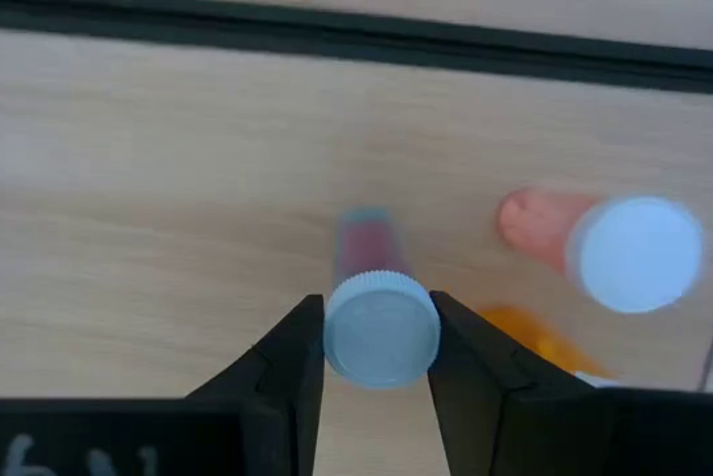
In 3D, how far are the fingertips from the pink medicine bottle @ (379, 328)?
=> 0.023 meters
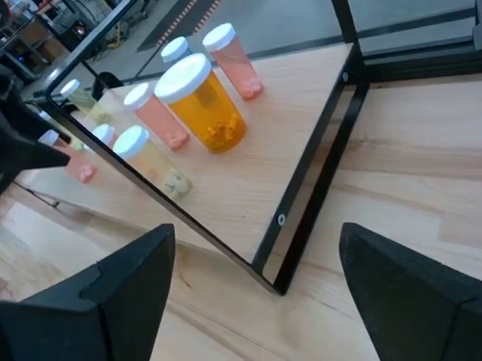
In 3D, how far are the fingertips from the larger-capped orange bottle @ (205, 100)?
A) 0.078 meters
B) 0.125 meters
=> B) 0.125 meters
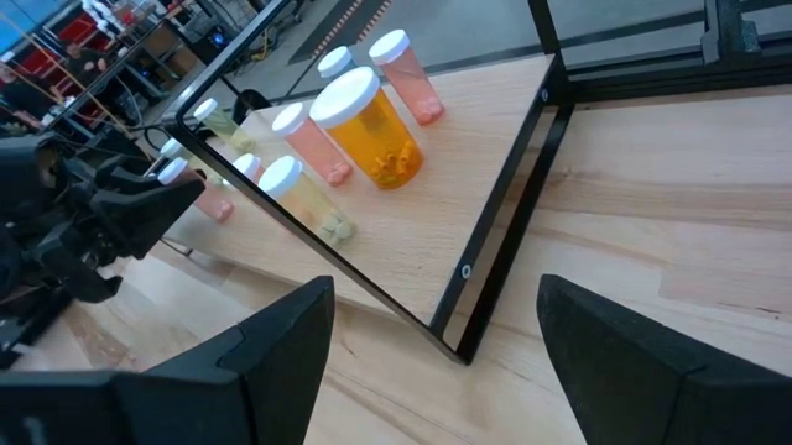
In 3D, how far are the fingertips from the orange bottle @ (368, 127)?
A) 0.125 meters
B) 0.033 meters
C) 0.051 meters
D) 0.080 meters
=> A) 0.125 meters
